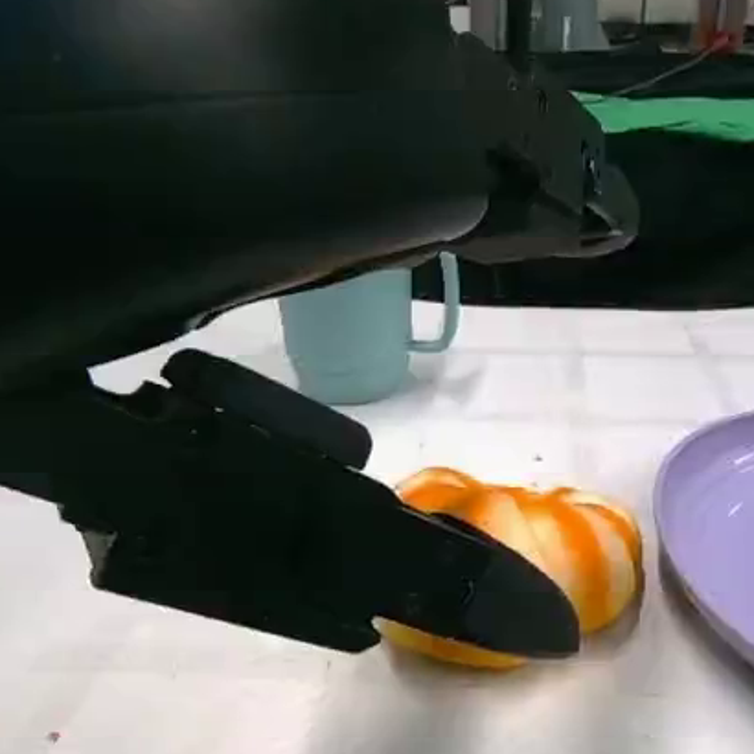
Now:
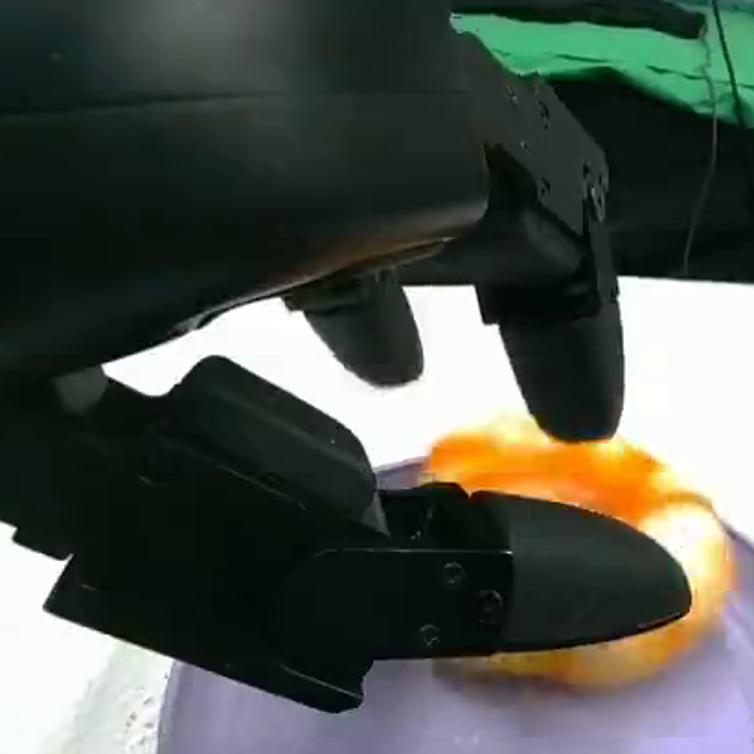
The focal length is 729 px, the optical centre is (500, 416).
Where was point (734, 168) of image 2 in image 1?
out of view
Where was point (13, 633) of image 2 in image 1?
hidden
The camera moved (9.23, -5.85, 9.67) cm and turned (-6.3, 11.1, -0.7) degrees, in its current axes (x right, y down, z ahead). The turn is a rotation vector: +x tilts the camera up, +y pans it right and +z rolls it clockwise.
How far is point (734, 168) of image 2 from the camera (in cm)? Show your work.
Same point in image 1: out of view, so can't triangulate
Estimated depth ≈ 71.6 cm
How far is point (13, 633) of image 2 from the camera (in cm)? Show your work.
Same point in image 1: hidden, so can't triangulate
Estimated depth ≈ 22.4 cm
